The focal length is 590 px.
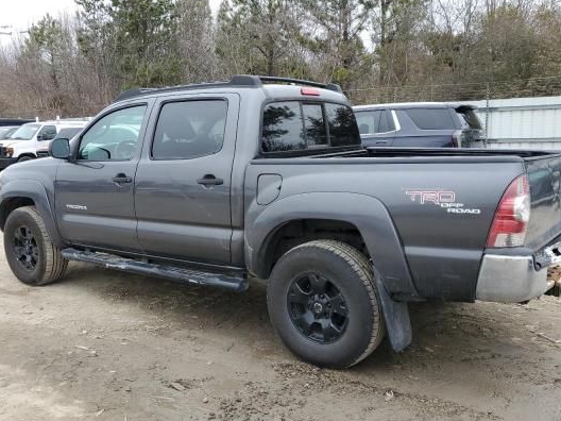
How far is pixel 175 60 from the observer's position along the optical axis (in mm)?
30828

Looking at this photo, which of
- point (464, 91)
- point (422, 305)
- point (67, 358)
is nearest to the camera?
point (67, 358)

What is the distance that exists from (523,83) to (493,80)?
1.74 metres

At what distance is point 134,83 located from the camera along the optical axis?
103ft

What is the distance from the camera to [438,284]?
3472mm

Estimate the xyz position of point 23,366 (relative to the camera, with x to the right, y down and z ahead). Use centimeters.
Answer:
(-180, 109, 412)

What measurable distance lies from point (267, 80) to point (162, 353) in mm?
2278

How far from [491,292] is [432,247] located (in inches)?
16.3

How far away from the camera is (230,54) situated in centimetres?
2858

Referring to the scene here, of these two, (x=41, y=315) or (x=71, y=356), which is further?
(x=41, y=315)

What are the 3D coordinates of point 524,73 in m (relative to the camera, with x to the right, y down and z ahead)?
(9.38, -5.25, 22.56)

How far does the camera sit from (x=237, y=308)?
17.5 ft

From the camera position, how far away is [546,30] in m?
23.0

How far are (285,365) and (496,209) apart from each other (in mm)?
1816

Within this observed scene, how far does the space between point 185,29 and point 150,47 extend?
2.13 m

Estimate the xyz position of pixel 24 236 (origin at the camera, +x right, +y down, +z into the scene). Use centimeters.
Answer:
(-266, 27, 615)

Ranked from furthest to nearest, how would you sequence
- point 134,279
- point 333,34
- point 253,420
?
point 333,34 → point 134,279 → point 253,420

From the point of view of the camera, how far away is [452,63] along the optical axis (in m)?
25.8

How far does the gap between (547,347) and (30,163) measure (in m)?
5.12

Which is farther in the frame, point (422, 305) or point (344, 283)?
point (422, 305)

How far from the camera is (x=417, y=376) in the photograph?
388cm

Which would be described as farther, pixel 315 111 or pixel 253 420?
pixel 315 111

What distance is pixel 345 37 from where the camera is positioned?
26720 mm
